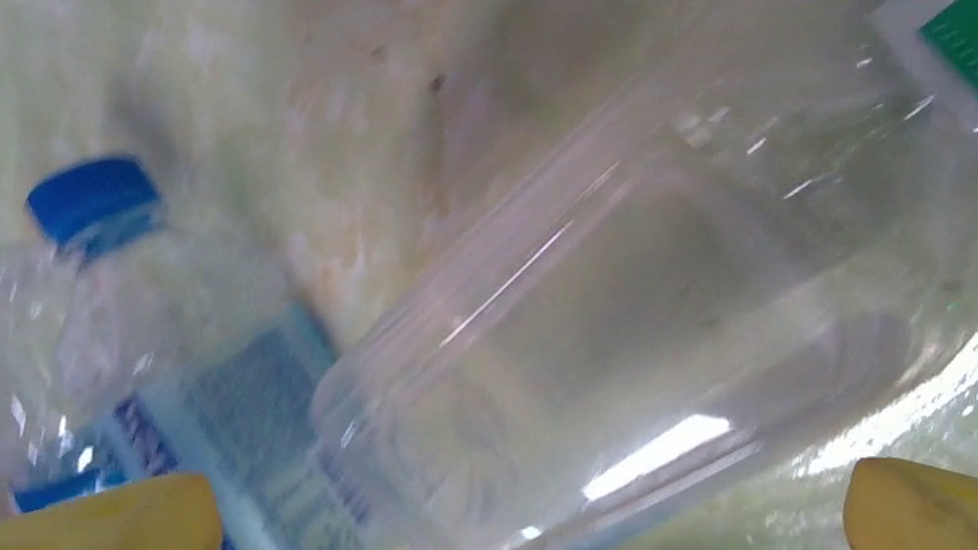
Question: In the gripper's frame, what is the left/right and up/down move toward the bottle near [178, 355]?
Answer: left by 9.1 centimeters, down by 2.1 centimeters

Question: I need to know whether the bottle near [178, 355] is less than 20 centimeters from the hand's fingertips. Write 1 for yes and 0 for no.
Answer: 1

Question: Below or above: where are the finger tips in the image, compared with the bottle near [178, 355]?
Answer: below

